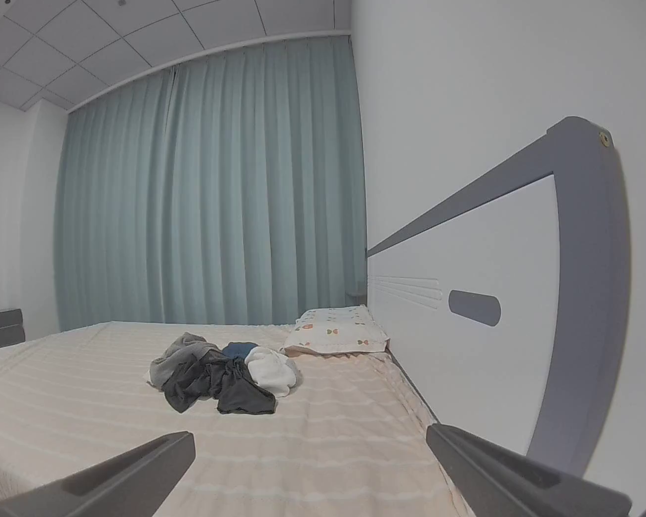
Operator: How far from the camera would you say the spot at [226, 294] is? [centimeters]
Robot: 193.8 centimeters
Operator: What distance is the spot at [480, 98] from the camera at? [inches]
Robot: 12.7 inches
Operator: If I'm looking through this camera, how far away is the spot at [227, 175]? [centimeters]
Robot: 199.9 centimeters
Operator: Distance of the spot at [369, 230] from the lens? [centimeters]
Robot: 177.2 centimeters
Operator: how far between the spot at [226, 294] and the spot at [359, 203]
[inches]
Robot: 49.4 inches
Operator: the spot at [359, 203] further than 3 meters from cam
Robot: no
